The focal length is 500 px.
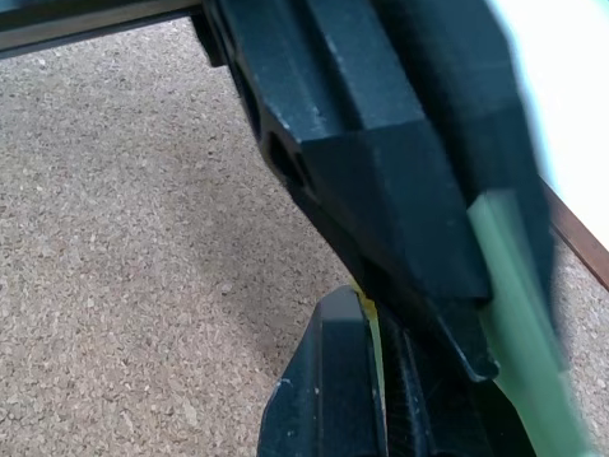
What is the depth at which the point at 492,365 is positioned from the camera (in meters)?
0.06

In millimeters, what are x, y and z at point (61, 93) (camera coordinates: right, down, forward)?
(-107, -60, 226)

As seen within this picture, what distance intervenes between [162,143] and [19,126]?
56 mm

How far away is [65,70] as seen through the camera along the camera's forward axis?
23.5 cm

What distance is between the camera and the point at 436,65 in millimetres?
63

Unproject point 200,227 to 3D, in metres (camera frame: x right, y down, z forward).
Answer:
(-0.040, 0.000, 0.196)

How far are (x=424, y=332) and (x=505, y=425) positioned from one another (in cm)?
1.6

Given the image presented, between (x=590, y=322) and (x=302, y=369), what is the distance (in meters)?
0.19

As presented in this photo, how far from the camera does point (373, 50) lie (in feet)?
0.21

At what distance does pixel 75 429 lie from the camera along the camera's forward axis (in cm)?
14.0

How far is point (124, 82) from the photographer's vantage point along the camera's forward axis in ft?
0.79

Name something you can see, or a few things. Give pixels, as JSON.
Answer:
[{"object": "green note", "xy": [540, 372]}]

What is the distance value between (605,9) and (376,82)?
54.7cm

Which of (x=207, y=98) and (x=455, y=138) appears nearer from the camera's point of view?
(x=455, y=138)

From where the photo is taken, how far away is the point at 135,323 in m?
0.17

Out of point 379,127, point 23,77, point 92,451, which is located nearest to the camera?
point 379,127

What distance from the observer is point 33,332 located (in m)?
0.15

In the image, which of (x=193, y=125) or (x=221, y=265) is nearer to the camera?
(x=221, y=265)
